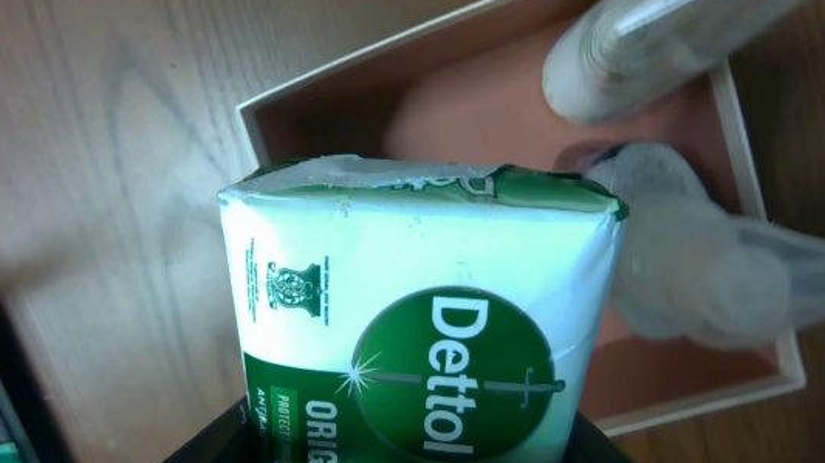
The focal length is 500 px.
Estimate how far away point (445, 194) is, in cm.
6.5
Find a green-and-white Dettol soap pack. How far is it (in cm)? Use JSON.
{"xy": [421, 271], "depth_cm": 6.4}
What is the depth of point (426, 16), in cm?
28.4
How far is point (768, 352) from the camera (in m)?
0.22
